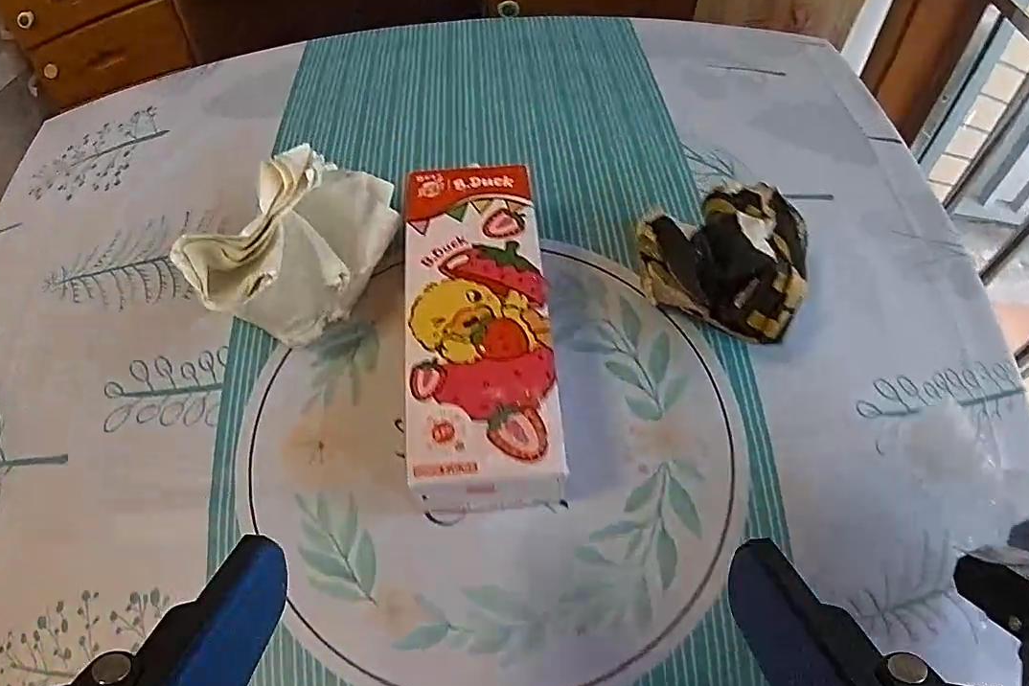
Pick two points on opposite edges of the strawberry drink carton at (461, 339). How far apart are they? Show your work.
True span: about 5.0 cm
Endpoints: (404, 344), (550, 333)
Span in the image = sqrt((550 - 404)^2 + (344 - 333)^2) = 146 px
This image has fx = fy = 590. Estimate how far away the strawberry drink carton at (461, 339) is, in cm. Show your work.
Depth = focal length * true span / span in the image = 590 * 5.0 / 146 = 20.2 cm
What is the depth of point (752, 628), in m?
0.10
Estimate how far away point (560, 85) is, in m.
0.32
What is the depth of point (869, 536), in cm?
20.5
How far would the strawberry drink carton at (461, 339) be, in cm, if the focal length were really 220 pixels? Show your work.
Depth = focal length * true span / span in the image = 220 * 5.0 / 146 = 7.5 cm
